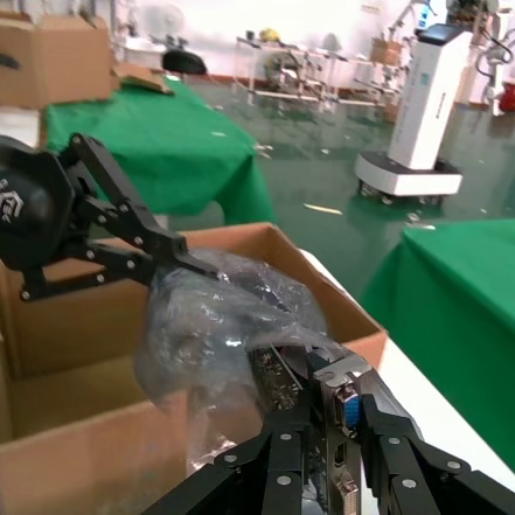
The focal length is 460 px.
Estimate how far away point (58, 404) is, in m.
0.484
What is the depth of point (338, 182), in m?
3.459
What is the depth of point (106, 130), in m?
1.325
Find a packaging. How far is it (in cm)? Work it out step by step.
Position in the image: (61, 53)
Endpoints: (39, 22), (39, 108)
Apparent size = 108 - 22 = 86 px
Physical size ~ 24.3 cm
Depth = focal length * physical size / apparent size = 460 * 24.3 / 86 = 130.0 cm
